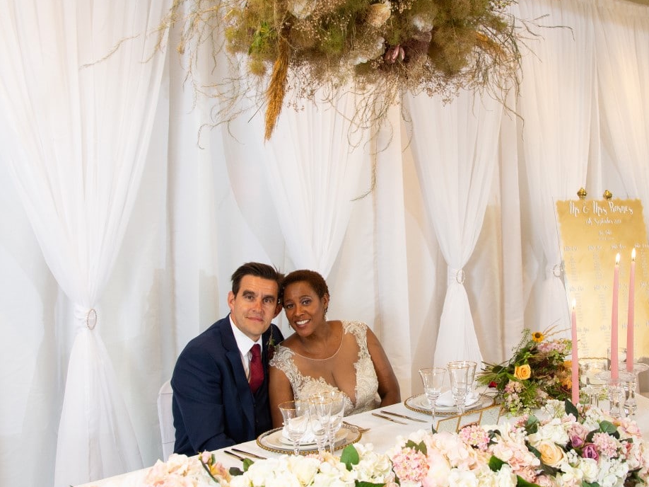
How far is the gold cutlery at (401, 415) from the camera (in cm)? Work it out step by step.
Edge pixels: (380, 412), (419, 420)
Real size: about 14.6 cm
Size in pixels = sqrt((419 - 380)^2 + (420 - 412)^2) = 40 px
Focal length: about 820 px
Distance = focal length * real size / size in pixels = 820 * 14.6 / 40 = 299.3 cm
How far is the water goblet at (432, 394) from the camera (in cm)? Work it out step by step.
Edge pixels: (421, 368), (434, 429)
Real size: about 20.2 cm
Size in pixels = sqrt((434 - 421)^2 + (429 - 368)^2) = 62 px
Distance = focal length * real size / size in pixels = 820 * 20.2 / 62 = 267.2 cm
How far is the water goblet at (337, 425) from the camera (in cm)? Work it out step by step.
Edge pixels: (334, 389), (332, 452)
Real size: about 17.4 cm
Size in pixels = sqrt((334 - 332)^2 + (452 - 389)^2) = 63 px
Distance = focal length * real size / size in pixels = 820 * 17.4 / 63 = 226.5 cm
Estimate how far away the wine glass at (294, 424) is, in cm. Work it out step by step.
Edge pixels: (286, 401), (297, 455)
Real size: about 15.6 cm
Size in pixels = sqrt((297 - 286)^2 + (455 - 401)^2) = 55 px
Distance = focal length * real size / size in pixels = 820 * 15.6 / 55 = 232.6 cm
